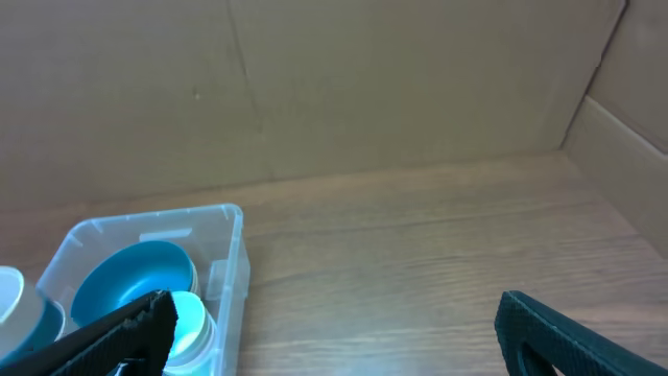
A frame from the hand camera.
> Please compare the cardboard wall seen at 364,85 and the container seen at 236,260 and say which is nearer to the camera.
The container
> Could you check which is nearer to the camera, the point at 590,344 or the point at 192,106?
The point at 590,344
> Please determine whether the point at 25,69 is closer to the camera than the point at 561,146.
Yes
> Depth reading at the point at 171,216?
0.557 metres
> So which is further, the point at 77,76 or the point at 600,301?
The point at 77,76
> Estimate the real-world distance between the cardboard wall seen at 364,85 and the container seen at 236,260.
0.406 metres
